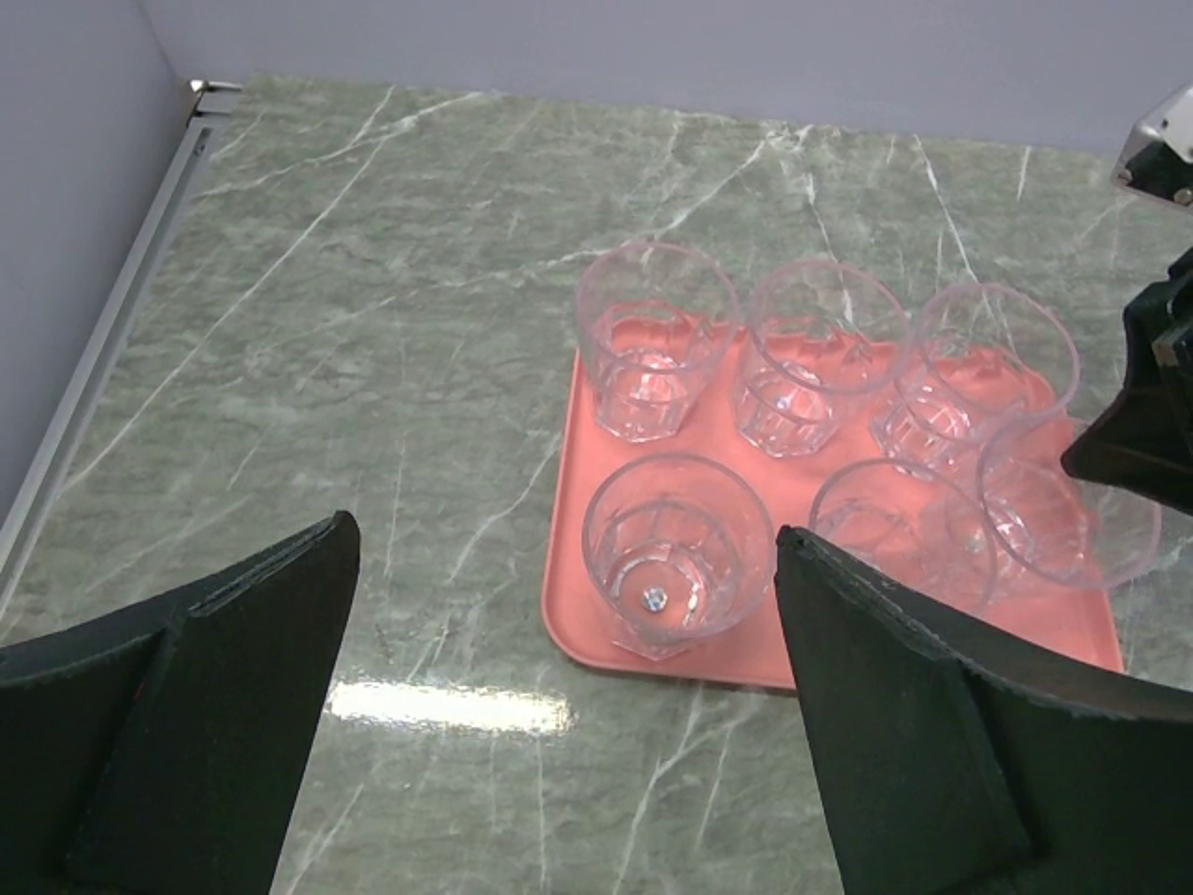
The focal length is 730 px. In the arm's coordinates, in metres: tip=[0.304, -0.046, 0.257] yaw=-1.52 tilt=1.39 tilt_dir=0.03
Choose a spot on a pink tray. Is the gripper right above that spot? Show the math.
Pink tray: at (1063, 619)
Where the gripper would land: (546, 728)
Gap right in the picture ≈ 0.281 m
Gap up in the picture ≈ 0.060 m
Picture right, in the arm's axes = (cos(yaw), sin(yaw)) = (cos(-1.52), sin(-1.52)) = (0.051, -0.999)
Picture up, in the arm's axes = (-sin(yaw), cos(yaw)) = (0.999, 0.051)
Move = gap right · picture right + gap up · picture up = 0.281 · (0.051, -0.999) + 0.060 · (0.999, 0.051) = (0.074, -0.278) m
New position = tip + move = (0.304, -0.046) + (0.074, -0.278) = (0.378, -0.324) m
Distance to move = √(0.074² + (-0.278)²) = 0.288 m
Lined up (within 0.02 m)? 0.288 ≥ 0.02, so no
